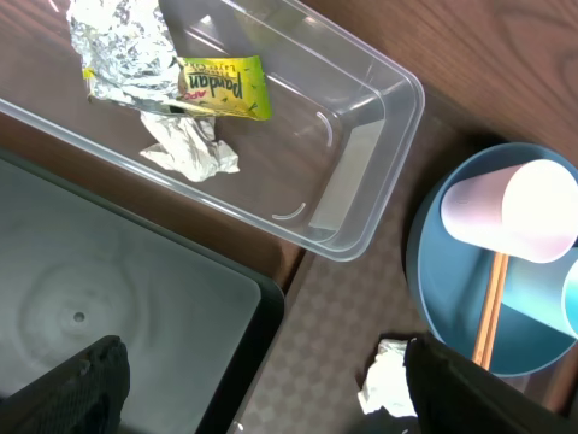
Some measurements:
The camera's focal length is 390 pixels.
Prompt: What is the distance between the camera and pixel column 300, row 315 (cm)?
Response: Approximately 34.0 centimetres.

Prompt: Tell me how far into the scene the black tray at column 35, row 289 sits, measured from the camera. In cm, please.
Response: Approximately 27.8 centimetres.

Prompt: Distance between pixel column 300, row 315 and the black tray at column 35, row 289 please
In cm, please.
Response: Approximately 21.0 centimetres.

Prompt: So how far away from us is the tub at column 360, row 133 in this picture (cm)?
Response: Approximately 31.7 centimetres.

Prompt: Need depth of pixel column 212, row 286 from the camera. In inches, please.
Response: Approximately 12.5 inches.

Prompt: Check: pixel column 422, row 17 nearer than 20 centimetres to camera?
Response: No.

